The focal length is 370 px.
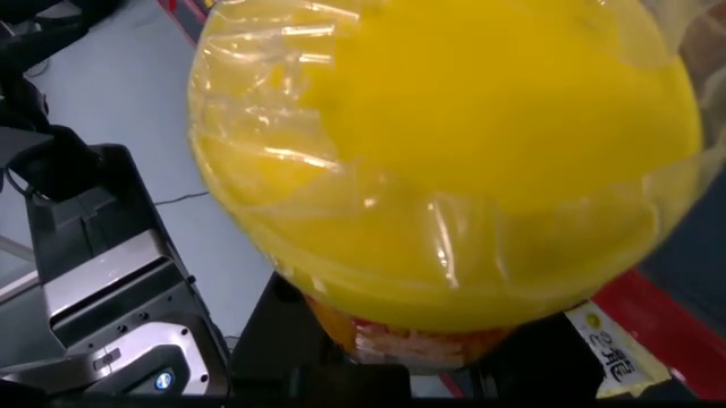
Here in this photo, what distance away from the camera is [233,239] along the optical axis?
4.612 feet

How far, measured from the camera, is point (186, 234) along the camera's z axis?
143.4 cm

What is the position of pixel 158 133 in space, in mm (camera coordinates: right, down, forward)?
(-916, -327, 1678)

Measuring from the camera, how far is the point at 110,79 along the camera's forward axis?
186.4 cm

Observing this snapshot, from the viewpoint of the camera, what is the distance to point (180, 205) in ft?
4.923

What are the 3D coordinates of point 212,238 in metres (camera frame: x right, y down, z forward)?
(-0.563, 0.128, 1.415)

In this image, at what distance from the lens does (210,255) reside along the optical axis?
4.535ft

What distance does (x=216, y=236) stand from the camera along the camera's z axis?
1.420 metres

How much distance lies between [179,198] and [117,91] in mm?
775

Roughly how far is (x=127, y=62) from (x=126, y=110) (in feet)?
1.096

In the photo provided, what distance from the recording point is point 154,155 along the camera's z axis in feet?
5.313

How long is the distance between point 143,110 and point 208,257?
2.859 feet

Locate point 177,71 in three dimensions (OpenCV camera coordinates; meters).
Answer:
(-0.910, -0.664, 1.841)

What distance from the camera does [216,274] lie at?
52.89 inches

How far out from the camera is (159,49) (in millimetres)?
1927
